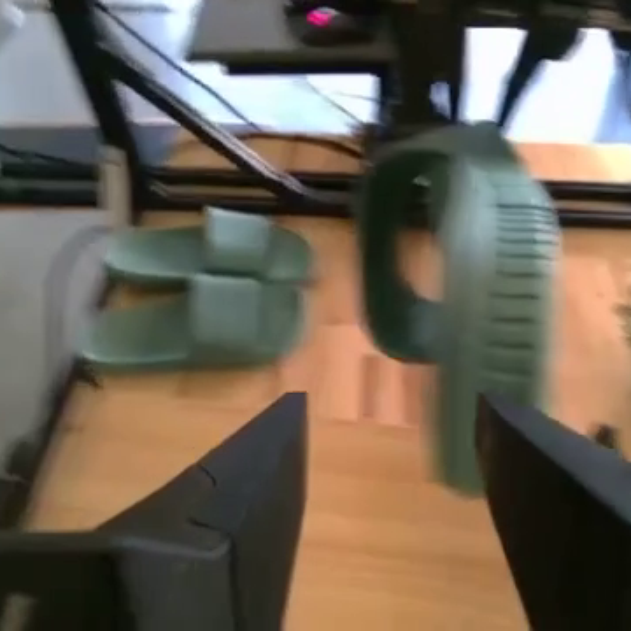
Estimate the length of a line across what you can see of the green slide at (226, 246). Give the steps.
Real size ≈ 24.1 cm
Opposite edges: (109, 250), (307, 244)
Apparent size = sqrt((307 - 109)^2 + (250 - 244)^2) = 198 px
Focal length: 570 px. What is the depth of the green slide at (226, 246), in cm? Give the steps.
Depth = focal length * real size / apparent size = 570 * 24.1 / 198 = 69.4 cm
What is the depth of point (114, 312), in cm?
65.1
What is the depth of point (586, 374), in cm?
64.0
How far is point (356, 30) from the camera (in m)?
0.945
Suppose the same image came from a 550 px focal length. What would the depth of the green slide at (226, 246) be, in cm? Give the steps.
Depth = focal length * real size / apparent size = 550 * 24.1 / 198 = 66.9 cm
